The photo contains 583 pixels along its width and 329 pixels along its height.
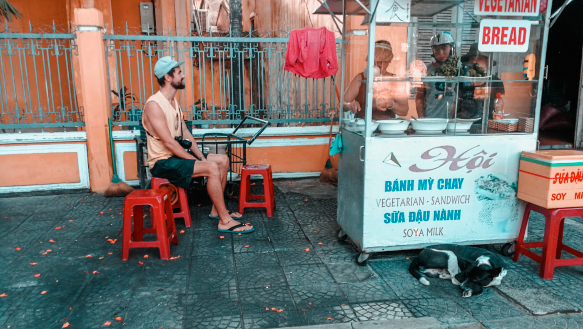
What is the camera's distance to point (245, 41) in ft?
20.4

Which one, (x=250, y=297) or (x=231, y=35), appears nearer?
(x=250, y=297)

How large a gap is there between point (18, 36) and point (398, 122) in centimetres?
517

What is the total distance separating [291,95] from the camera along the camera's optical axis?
825cm

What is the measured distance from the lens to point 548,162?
11.0 feet

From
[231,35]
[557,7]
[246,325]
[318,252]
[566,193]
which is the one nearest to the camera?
[246,325]

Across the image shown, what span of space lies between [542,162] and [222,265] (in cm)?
280

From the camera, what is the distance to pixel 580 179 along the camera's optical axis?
337 centimetres

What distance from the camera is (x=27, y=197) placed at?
584cm

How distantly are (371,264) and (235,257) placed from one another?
1.23 m

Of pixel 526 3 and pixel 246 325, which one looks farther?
pixel 526 3

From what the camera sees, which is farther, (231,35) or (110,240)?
(231,35)

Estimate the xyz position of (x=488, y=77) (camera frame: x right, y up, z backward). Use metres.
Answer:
(1.76, 0.78, -3.82)

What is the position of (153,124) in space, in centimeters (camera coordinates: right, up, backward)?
(-140, 41, -432)

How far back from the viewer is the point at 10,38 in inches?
226

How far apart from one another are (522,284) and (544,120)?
6973 mm

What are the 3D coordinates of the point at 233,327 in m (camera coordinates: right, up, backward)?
(-0.38, -1.08, -2.84)

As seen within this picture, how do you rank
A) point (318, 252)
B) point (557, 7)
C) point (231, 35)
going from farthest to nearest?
point (557, 7) > point (231, 35) > point (318, 252)

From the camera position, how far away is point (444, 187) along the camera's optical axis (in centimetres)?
371

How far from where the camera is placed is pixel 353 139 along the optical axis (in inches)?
152

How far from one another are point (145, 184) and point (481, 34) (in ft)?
13.6

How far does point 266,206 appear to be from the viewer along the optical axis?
5.05 m

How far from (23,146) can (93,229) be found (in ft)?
7.26
